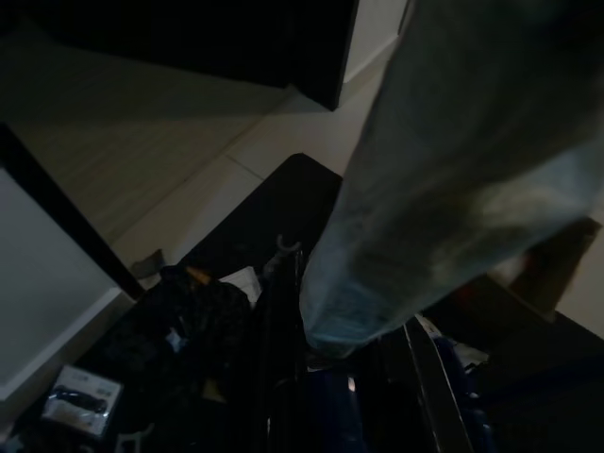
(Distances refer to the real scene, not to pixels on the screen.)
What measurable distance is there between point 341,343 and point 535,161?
4.3cm

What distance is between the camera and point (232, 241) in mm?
667

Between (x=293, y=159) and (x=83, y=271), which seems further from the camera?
(x=293, y=159)

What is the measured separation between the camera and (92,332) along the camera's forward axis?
0.564 m

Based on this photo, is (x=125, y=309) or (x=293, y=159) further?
(x=293, y=159)

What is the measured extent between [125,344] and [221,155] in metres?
0.397

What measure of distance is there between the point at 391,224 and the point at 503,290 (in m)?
0.533

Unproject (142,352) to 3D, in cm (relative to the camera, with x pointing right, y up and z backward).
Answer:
(-23.1, -18.0, -55.4)

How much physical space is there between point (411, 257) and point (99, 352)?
0.629 metres

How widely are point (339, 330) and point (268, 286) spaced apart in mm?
22

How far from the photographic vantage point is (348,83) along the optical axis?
824 millimetres

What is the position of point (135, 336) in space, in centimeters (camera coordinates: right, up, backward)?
(-24.2, -15.7, -55.3)

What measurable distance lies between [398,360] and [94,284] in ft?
1.835

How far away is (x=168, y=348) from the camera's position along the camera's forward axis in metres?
0.548

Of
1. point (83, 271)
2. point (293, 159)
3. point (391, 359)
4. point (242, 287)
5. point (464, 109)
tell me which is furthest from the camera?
point (293, 159)

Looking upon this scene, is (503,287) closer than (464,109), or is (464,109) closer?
(464,109)

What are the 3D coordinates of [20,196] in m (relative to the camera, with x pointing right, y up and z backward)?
(-0.289, 0.034, -0.387)

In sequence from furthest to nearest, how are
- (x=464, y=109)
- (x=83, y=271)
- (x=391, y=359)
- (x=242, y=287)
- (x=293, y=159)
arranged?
1. (x=293, y=159)
2. (x=242, y=287)
3. (x=83, y=271)
4. (x=391, y=359)
5. (x=464, y=109)

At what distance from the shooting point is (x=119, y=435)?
516mm

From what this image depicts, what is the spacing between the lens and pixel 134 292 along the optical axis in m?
0.579

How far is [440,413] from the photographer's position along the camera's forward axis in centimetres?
6.2

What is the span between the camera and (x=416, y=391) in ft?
0.209

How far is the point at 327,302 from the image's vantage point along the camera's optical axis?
0.064 meters
